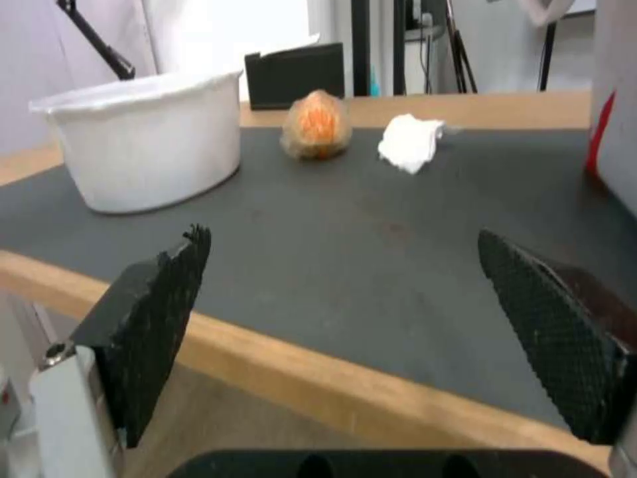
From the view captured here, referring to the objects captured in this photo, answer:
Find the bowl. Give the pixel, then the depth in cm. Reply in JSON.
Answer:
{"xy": [143, 135], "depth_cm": 31.3}

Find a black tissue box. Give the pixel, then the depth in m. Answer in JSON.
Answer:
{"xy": [295, 72], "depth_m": 0.690}

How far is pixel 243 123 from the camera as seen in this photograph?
68.2 cm

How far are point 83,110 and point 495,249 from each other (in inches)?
13.26

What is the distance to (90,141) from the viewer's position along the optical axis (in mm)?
311

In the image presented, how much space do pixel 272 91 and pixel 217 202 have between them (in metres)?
0.43

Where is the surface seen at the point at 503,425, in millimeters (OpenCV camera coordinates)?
(77, 60, 134)

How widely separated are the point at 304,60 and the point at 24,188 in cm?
50.4

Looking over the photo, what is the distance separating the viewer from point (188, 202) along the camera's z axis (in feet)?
1.19

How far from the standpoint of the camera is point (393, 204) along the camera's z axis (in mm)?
303

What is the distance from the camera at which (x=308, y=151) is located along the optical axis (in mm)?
411

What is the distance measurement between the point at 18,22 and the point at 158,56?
422 mm

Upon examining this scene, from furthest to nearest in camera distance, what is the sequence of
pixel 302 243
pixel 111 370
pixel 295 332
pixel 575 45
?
pixel 575 45 > pixel 302 243 > pixel 295 332 > pixel 111 370

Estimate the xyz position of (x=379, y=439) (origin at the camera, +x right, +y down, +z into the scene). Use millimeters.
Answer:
(29, 74, 156)

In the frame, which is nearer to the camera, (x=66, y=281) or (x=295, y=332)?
(x=295, y=332)

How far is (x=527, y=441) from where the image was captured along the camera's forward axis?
0.422 feet

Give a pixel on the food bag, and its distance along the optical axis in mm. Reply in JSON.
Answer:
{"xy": [317, 124], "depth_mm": 402}

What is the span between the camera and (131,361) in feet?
0.26

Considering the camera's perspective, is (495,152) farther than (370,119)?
No

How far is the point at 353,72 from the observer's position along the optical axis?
0.91 meters
